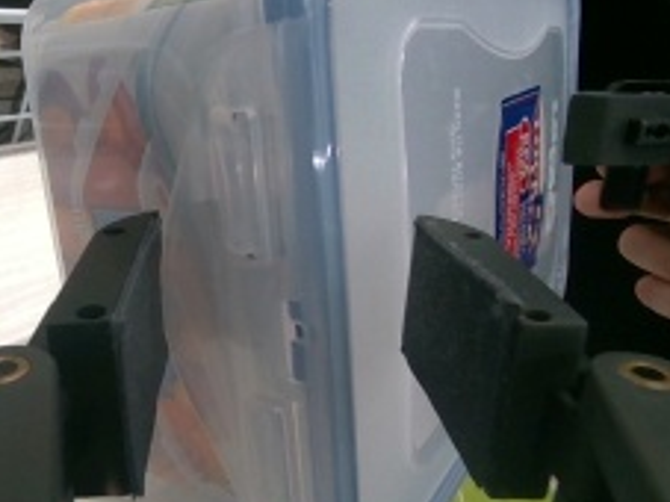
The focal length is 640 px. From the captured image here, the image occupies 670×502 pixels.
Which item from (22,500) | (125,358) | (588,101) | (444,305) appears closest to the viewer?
(22,500)

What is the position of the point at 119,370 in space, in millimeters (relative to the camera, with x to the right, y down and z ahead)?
(-28, 16, 80)

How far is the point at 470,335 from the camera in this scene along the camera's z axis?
97 millimetres

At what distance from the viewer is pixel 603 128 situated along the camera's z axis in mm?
237

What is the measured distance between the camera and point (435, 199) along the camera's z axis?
17.5cm

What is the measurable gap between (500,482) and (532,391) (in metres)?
0.015

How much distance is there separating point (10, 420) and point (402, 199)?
0.109 meters

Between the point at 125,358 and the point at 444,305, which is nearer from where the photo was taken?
the point at 125,358

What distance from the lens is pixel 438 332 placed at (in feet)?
0.355

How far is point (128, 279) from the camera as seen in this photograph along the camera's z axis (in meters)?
0.091

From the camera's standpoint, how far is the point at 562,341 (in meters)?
0.086

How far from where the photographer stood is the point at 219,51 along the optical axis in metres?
0.110

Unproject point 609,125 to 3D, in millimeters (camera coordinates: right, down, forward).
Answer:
(92, -42, 235)

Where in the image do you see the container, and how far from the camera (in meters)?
(270, 225), 0.115 meters

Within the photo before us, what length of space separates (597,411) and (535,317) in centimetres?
1.6

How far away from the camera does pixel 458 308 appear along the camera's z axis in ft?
0.329

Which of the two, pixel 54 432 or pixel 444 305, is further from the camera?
pixel 444 305

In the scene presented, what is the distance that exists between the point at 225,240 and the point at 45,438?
67mm
